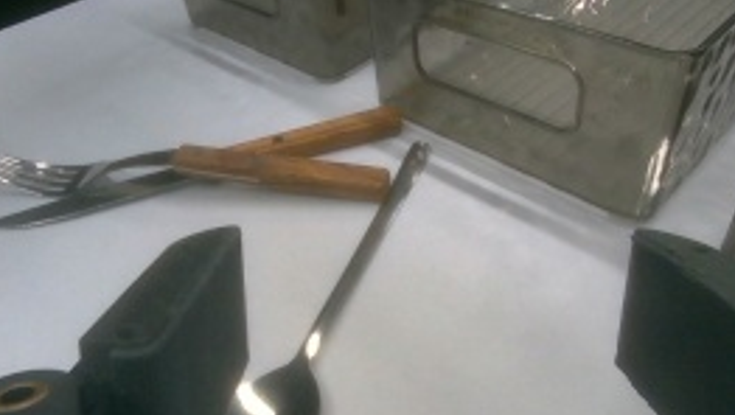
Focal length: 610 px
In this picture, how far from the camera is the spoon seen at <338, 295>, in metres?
0.234
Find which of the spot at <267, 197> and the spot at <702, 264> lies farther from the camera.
spot at <267, 197>
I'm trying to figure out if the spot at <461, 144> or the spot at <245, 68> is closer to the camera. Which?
spot at <461, 144>
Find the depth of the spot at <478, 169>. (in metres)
0.282
